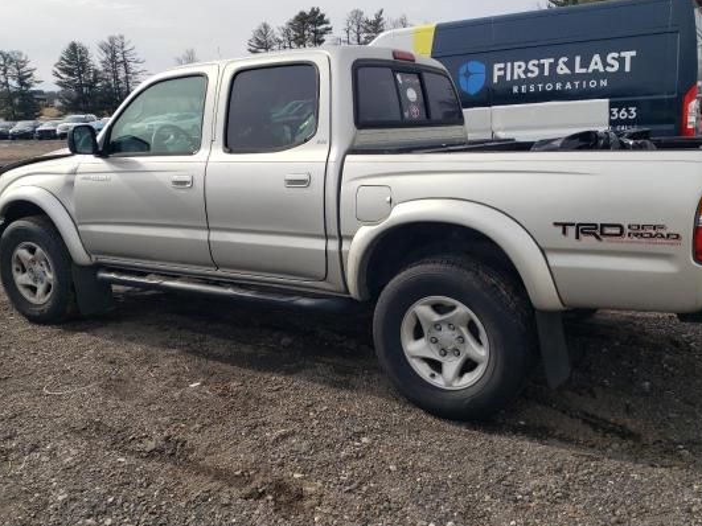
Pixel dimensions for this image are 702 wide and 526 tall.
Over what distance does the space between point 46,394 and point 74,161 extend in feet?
6.02

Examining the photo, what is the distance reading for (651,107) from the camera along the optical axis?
28.2ft

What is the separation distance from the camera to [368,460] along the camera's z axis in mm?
3284

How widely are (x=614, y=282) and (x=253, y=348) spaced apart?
8.58 ft

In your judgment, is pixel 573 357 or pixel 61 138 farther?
pixel 61 138

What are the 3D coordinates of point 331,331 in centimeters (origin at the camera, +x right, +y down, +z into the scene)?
(-14, 50, 518)

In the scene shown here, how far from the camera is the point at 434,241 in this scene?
3.79m

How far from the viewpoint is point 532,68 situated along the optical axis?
9.24 meters

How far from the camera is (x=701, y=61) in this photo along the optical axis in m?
8.65

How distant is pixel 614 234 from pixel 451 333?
96 cm

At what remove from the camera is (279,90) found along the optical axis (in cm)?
427

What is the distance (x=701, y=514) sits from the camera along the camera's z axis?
2.72 m

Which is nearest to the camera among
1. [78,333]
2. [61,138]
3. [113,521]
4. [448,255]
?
[113,521]

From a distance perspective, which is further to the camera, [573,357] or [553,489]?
[573,357]

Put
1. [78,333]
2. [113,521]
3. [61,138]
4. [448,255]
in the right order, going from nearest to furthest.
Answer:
[113,521]
[448,255]
[78,333]
[61,138]

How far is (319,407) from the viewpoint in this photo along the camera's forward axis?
3.87m

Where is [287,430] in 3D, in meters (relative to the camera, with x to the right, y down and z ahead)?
(-0.33, 0.86, 3.62)

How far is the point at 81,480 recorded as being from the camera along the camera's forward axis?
3.21m

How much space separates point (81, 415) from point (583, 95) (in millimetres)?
7434

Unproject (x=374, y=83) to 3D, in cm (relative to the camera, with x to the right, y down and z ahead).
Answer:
(15, -110, 430)

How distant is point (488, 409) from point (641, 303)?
907mm

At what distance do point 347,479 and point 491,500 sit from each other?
0.64 m

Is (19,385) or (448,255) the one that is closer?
(448,255)
